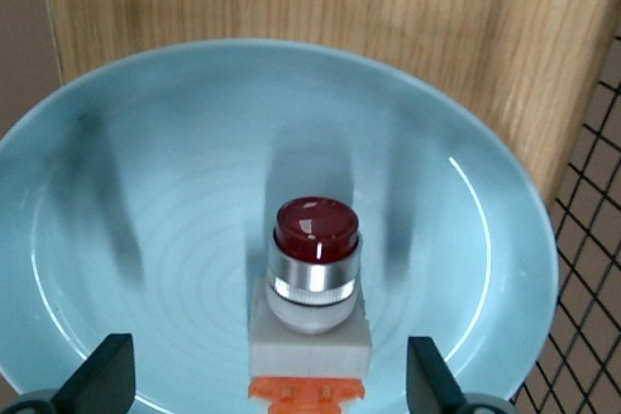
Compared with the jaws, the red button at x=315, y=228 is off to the right.
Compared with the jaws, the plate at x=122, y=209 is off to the left.
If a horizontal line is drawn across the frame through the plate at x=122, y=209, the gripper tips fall below it.
